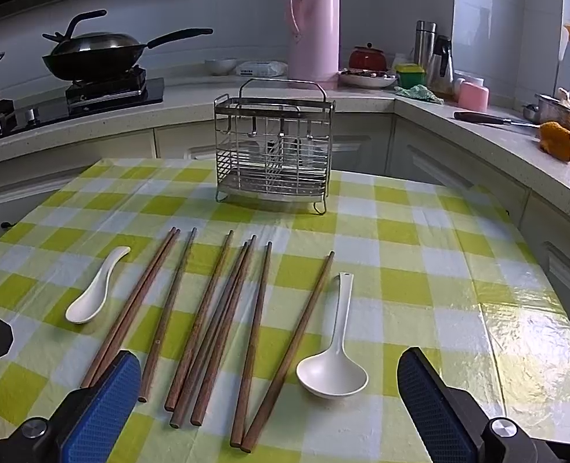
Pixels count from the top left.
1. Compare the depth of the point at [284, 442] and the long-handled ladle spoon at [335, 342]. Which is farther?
the long-handled ladle spoon at [335, 342]
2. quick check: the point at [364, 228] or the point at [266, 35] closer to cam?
the point at [364, 228]
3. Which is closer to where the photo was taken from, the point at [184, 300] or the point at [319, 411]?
the point at [319, 411]
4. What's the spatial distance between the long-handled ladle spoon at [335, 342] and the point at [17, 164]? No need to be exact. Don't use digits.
seventy-eight centimetres
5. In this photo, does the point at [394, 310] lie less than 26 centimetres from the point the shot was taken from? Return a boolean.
false
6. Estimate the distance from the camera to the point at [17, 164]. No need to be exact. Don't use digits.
sixty-four centimetres
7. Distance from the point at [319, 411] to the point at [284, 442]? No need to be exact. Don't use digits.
four centimetres
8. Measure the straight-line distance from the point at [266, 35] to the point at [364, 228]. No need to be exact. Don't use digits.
one hundred five centimetres
